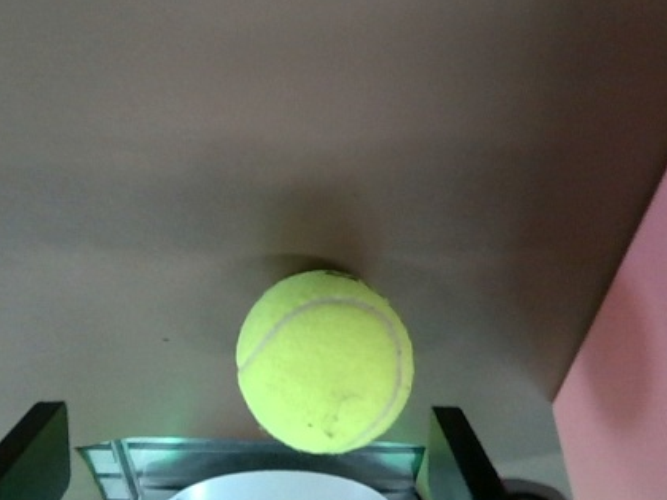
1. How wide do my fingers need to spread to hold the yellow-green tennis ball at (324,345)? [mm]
roughly 67 millimeters
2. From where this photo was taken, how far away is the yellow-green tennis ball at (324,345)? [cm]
roughly 22.3 centimeters
